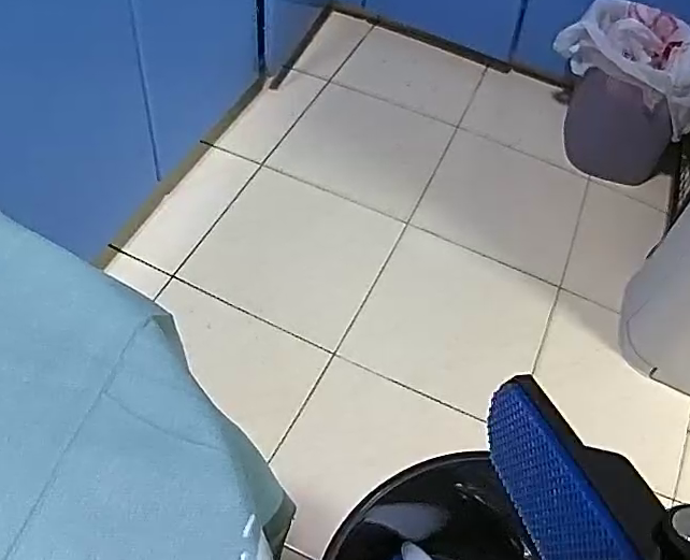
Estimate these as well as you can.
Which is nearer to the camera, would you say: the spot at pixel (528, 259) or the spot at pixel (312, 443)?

The spot at pixel (312, 443)

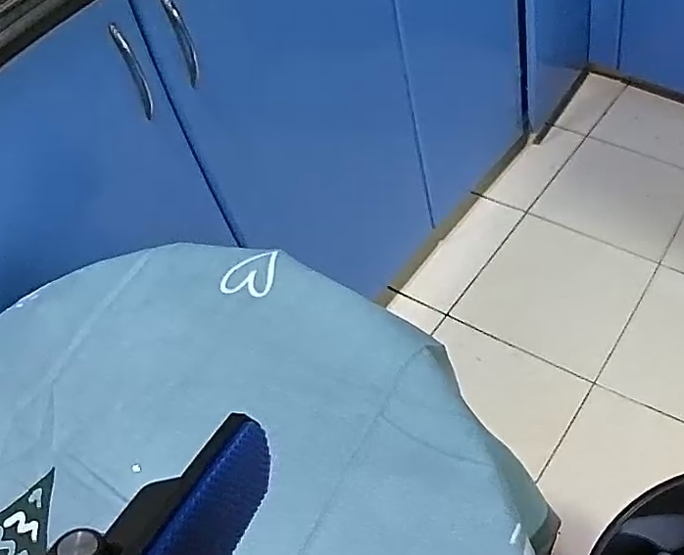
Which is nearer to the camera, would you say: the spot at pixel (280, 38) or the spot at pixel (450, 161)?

The spot at pixel (280, 38)

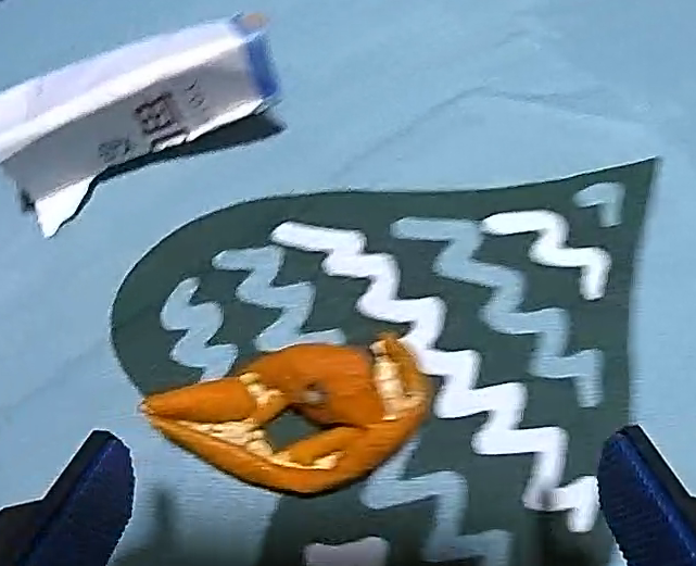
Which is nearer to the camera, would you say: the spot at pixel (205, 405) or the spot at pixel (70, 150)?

The spot at pixel (205, 405)

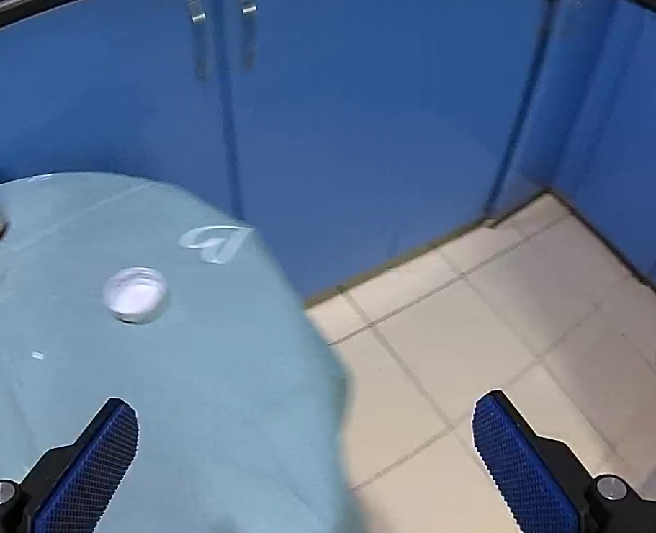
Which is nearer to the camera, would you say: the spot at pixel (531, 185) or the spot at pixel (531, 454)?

The spot at pixel (531, 454)

